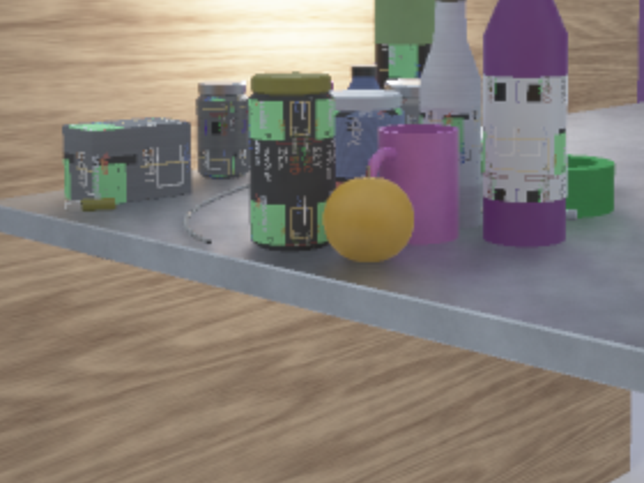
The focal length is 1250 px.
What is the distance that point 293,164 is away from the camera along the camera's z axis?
3.524ft

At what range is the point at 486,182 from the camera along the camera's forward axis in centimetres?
111.1

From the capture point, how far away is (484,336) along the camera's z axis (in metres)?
0.890

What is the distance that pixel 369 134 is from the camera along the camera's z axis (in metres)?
1.235

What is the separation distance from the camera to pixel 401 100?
130.4 centimetres

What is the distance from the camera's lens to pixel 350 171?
1.244 metres

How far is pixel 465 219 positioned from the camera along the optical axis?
1.177 meters

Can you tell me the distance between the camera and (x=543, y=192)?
1.087 m

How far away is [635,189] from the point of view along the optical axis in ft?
4.496
